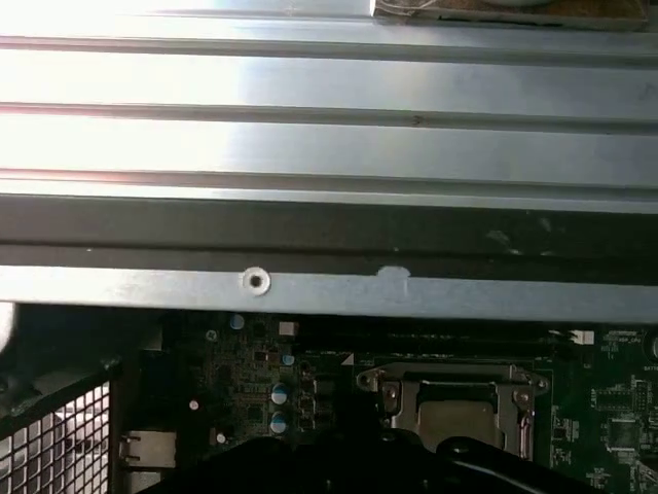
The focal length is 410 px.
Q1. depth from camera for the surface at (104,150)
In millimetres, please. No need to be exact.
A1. I'd estimate 240 mm.

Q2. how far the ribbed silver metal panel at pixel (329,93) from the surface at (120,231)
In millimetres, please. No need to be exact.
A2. Roughly 200 mm.

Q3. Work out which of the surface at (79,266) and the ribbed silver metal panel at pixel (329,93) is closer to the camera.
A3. I'd say the surface at (79,266).

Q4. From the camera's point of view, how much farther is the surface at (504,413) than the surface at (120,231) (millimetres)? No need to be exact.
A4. Roughly 142 mm farther from the camera.

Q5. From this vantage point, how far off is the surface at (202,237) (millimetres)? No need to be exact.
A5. 68 mm.

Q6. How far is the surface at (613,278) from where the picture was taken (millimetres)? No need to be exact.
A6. The surface at (613,278) sits about 68 mm away.

